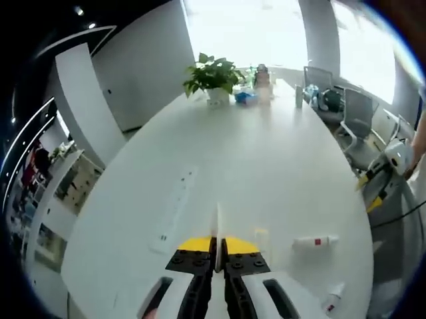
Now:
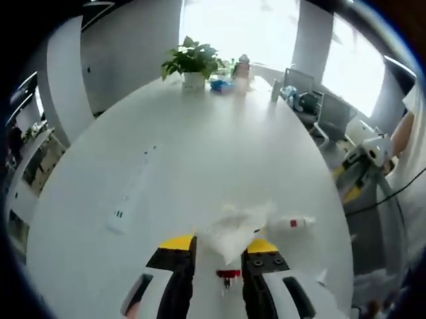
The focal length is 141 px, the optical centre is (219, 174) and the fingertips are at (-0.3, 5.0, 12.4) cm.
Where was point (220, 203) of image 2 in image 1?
[253, 223]
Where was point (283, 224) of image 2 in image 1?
[308, 243]
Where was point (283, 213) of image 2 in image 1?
[310, 232]
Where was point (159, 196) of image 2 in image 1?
[198, 219]
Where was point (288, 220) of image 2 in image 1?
[313, 239]
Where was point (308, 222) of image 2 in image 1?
[331, 239]
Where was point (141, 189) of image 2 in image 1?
[181, 213]
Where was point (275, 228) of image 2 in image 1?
[300, 247]
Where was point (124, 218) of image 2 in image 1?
[167, 241]
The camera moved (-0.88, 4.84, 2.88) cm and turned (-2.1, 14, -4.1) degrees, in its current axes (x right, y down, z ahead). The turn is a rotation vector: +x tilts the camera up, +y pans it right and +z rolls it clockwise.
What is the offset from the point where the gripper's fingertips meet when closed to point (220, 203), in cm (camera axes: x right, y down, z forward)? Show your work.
Same point in image 1: (253, 223)
Lens distortion: too large to triangulate
Estimated depth ≈ 29.7 cm
Right of the camera = (x − centre x) × depth ÷ focal length = (220 − 219) × 29.7 ÷ 141 = 0.2 cm
Down from the camera = (y − centre y) × depth ÷ focal length = (203 − 174) × 29.7 ÷ 141 = 6.1 cm
Offset = (right, down, depth) − fingertips = (0.2, 6.1, 29.7) − (-0.3, 5.0, 12.4) = (0.5, 1.1, 17.3) cm
Is that point where the fingertips would close? no
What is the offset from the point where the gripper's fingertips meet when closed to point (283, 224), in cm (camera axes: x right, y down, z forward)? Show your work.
Same point in image 1: (308, 243)
Lens distortion: too large to triangulate
Estimated depth ≈ 24.2 cm
Right of the camera ≈ 12.5 cm
Down from the camera ≈ 9.9 cm
Offset = (right, down, depth) − fingertips = (12.5, 9.9, 24.2) − (-0.3, 5.0, 12.4) = (12.8, 4.9, 11.8) cm
Is that point where the fingertips would close? no
